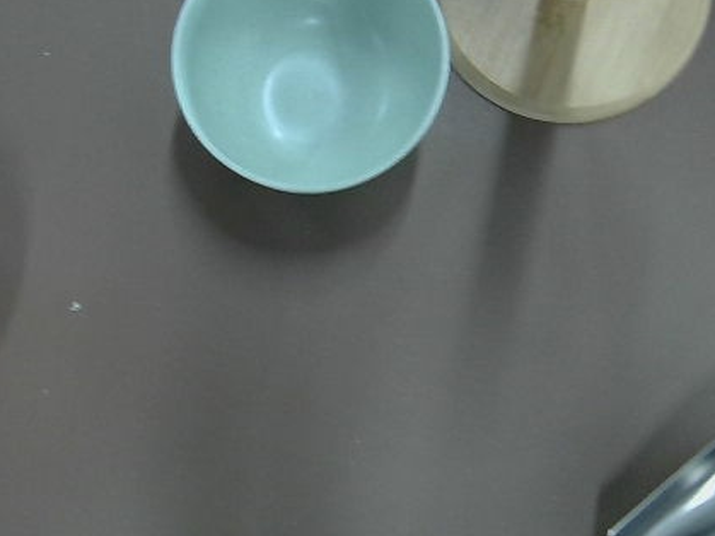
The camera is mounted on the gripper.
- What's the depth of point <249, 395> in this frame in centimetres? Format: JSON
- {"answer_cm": 41.9}
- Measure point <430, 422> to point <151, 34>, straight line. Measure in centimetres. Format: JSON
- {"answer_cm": 26.7}
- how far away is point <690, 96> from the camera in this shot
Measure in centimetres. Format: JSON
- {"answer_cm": 44.7}
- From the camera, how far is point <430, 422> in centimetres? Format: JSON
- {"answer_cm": 41.9}
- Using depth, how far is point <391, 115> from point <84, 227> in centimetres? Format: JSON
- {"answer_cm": 17.9}
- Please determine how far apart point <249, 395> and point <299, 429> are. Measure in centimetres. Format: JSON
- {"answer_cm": 3.2}
